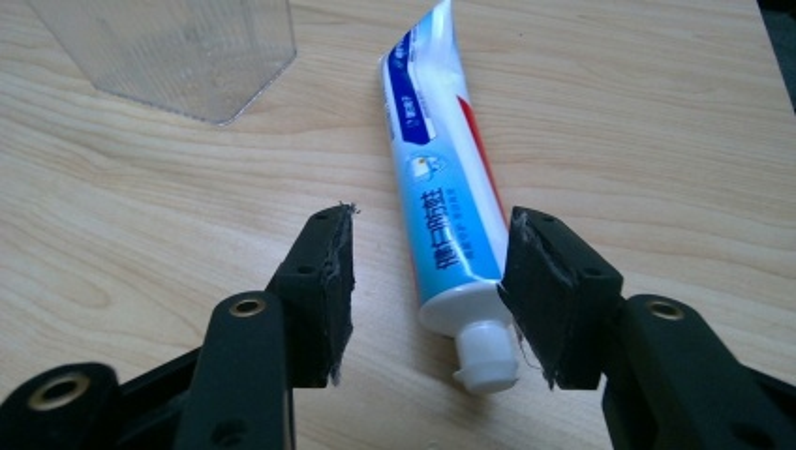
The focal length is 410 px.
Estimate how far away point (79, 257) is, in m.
0.17
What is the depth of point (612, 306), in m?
0.07
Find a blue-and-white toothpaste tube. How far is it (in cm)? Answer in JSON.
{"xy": [457, 229], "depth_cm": 13.5}
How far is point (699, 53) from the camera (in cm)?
26.0
